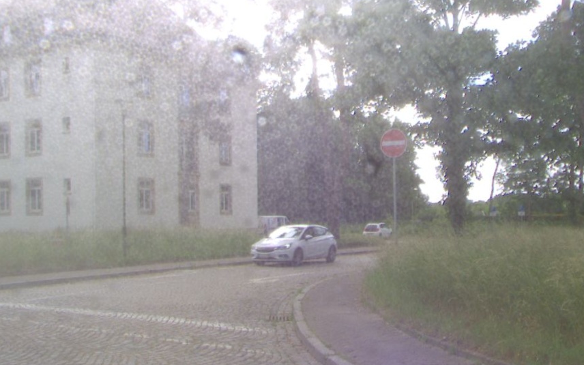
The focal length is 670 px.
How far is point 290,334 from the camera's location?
9.73 metres

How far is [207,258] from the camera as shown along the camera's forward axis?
86.9ft

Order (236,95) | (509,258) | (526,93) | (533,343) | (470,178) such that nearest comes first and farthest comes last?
(533,343) → (509,258) → (526,93) → (470,178) → (236,95)

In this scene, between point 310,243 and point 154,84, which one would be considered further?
point 154,84

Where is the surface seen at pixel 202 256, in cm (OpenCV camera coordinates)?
(-349, 280, 2632)

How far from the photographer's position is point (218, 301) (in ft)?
44.1

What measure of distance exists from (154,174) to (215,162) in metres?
6.43

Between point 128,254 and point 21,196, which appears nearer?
point 128,254

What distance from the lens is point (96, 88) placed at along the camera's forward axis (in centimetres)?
3966

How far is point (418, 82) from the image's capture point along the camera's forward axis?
1915 centimetres

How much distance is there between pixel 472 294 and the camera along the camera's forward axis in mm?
8251

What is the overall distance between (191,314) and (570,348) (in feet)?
22.4

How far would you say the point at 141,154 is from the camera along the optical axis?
42473 mm

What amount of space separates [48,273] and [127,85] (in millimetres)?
24156

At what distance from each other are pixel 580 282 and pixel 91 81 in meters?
37.0

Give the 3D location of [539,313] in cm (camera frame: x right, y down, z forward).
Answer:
(264, 134, 698)

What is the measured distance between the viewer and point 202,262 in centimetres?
2476

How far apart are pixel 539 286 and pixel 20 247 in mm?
17493

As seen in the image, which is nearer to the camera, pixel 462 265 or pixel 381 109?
pixel 462 265

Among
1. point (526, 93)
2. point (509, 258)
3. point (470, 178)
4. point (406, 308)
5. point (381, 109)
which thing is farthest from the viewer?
point (381, 109)

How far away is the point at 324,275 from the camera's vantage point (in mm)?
20356

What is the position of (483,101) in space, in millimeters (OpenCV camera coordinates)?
(5487, -2227, 19112)

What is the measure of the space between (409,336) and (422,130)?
10231 millimetres
